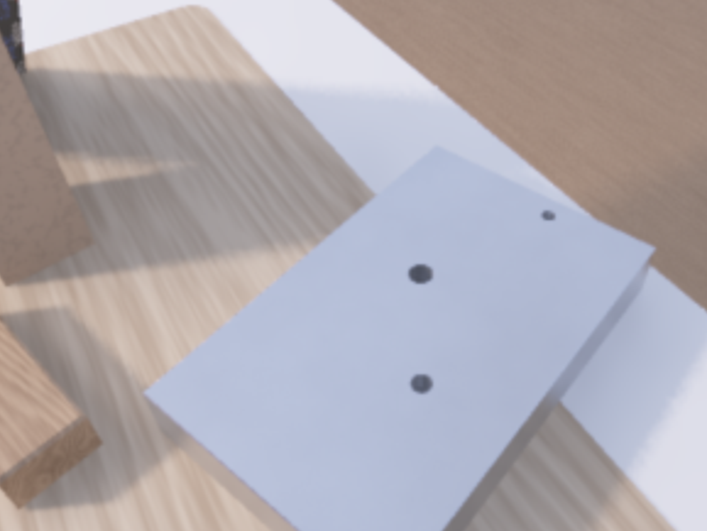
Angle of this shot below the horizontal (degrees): 48
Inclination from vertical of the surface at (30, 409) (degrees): 90
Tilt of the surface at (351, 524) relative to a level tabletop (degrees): 0
